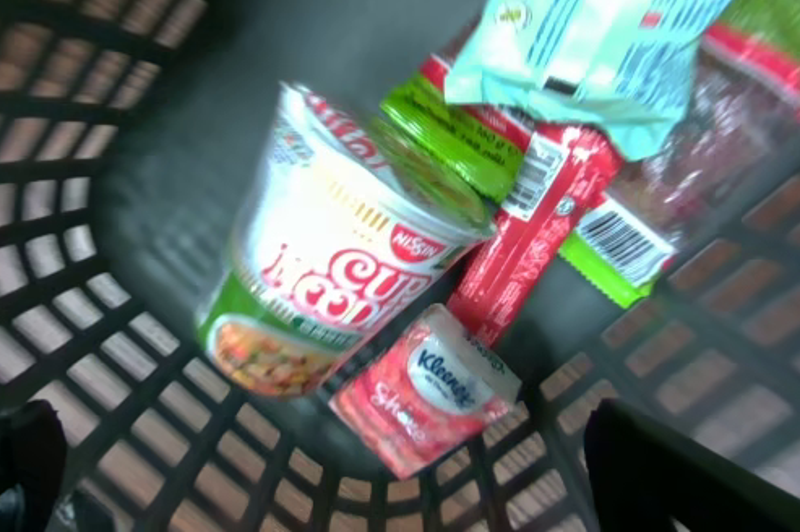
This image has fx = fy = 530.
How far do I shift left or right to line up with the small red-and-white packet located at (429, 394)?
A) right: 45 millimeters
B) left: 45 millimeters

A) right: 45 millimeters

Gripper vs the green packet located at (447, 132) in the camera picture: move up or move down to point straight at it?
A) up
B) down

A) up

Where does the basket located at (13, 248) sit, left or right, with respect to the gripper?
A) left
B) right

A) left

With 40 millimeters more along my pointing direction, would I still be short of the small red-and-white packet located at (429, 394)?
A) Yes
B) No

A) Yes

Along the direction of approach, how far does the green packet located at (447, 132) lie ahead of the tips?
A) 285 millimeters
B) 147 millimeters

B) 147 millimeters

